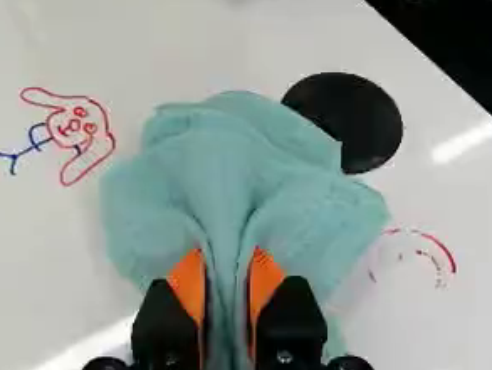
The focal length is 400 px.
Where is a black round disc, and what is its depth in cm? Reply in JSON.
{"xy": [350, 106], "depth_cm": 29.7}
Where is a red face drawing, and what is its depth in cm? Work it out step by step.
Pixel: (78, 123)
Edges: (50, 135), (103, 110)
Size in pixels = sqrt((103 - 50)^2 + (135 - 110)^2) = 59 px
Actual size ≈ 4.3 cm
Depth = focal length * actual size / size in pixels = 400 * 4.3 / 59 = 29.2 cm
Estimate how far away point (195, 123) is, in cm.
22.4
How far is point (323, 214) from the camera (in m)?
0.20
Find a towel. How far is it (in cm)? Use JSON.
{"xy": [234, 174], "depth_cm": 19.9}
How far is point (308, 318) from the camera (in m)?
0.13
